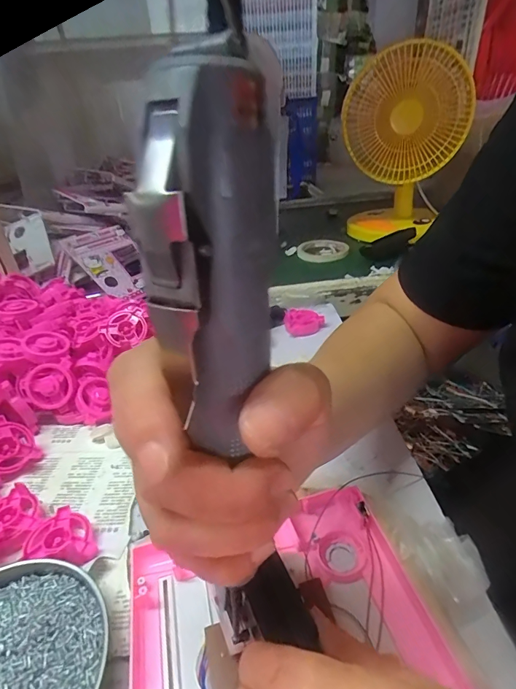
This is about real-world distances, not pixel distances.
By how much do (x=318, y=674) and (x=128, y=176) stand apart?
33.04 inches

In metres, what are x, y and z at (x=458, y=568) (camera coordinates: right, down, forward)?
(0.126, 0.142, 0.257)

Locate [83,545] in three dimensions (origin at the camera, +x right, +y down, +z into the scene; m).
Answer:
(-0.132, 0.151, 0.307)

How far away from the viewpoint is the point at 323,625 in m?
0.20

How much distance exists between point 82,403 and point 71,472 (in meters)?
0.07

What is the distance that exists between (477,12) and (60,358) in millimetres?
2037

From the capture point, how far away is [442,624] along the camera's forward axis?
223 millimetres

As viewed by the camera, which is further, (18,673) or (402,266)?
(402,266)

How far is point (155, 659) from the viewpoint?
0.23m

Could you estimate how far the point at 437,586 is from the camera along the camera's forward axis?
25.2cm

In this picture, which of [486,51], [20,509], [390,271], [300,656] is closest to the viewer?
[300,656]

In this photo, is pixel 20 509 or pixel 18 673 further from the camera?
pixel 20 509

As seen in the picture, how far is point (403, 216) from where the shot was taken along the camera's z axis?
0.88 meters

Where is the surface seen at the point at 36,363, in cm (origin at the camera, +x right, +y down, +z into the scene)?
(-23.7, 2.0, 43.6)

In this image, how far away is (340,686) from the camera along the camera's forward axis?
0.14 m

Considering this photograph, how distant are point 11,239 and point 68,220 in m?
0.10

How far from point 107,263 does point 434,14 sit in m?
1.94

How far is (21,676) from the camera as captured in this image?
0.780ft

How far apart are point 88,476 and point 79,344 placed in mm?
172

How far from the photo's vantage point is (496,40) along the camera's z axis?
167.0cm

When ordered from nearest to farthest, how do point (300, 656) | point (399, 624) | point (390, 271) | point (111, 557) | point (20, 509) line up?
point (300, 656) → point (399, 624) → point (111, 557) → point (20, 509) → point (390, 271)

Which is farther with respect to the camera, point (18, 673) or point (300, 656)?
point (18, 673)

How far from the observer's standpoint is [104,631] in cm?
25.5
